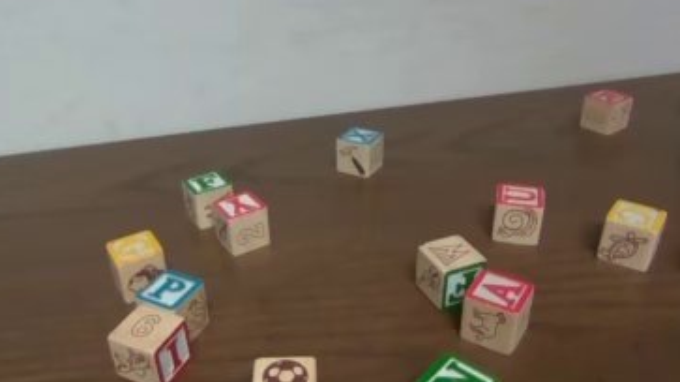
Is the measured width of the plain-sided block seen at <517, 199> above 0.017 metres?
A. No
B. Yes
B
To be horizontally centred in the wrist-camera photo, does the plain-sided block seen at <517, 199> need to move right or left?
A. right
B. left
B
